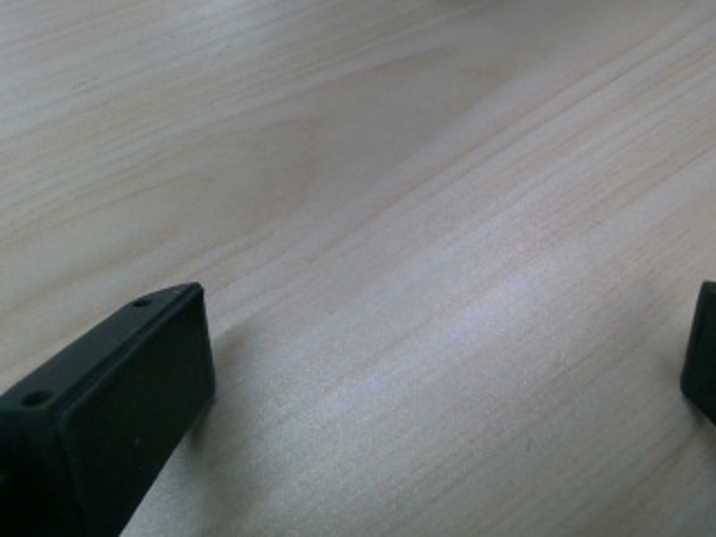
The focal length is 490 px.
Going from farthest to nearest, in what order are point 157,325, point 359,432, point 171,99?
point 171,99 → point 359,432 → point 157,325

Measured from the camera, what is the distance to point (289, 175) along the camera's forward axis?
12.3cm

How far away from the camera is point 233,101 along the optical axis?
5.35 inches

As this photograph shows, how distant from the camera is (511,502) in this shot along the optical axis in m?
0.087

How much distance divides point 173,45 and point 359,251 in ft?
0.295

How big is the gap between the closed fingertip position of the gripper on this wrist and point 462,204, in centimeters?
2.4

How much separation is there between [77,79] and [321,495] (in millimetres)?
131

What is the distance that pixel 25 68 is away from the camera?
0.147 metres

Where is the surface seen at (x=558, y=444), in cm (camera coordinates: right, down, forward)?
(3.9, 3.4, 9.1)

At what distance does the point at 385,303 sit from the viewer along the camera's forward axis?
0.349 ft

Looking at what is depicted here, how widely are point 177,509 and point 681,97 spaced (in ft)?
0.518

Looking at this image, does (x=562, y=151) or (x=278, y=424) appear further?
(x=562, y=151)

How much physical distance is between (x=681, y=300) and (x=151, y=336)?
10.5 cm

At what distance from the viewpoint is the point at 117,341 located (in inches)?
2.70

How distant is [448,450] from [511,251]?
0.152 ft

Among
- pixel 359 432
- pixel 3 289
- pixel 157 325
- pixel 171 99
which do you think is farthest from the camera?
pixel 171 99

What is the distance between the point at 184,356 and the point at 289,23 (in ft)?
0.370

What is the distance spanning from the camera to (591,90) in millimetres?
130

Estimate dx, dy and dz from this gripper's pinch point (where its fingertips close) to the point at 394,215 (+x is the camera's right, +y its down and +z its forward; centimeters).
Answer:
(-1.0, -2.0, 0.4)

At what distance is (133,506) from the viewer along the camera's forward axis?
0.067 m

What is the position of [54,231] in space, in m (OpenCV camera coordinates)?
(-0.072, -0.009, 0.121)

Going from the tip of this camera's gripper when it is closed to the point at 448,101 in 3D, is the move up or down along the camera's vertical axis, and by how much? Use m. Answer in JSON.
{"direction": "up", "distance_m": 0.053}

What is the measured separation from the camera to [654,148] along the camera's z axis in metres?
0.120

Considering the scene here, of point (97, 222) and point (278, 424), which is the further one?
point (97, 222)

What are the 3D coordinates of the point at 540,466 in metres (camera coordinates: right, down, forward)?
(0.035, 0.038, 0.090)

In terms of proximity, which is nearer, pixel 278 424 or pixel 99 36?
pixel 278 424

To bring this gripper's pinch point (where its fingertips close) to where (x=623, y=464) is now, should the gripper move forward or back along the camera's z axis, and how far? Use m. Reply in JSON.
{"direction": "back", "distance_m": 0.024}
